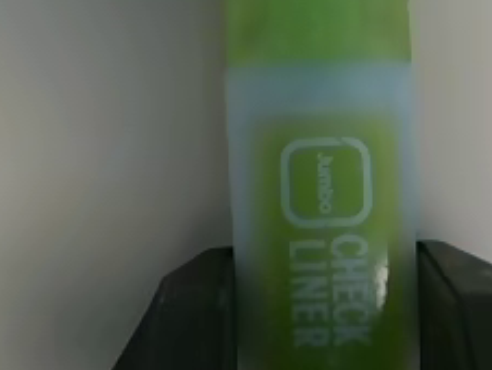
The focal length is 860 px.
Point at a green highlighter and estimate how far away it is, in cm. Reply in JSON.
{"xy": [318, 79], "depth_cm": 11.3}
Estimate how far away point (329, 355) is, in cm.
11.4
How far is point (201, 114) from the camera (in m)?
0.123
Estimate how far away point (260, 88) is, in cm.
11.4
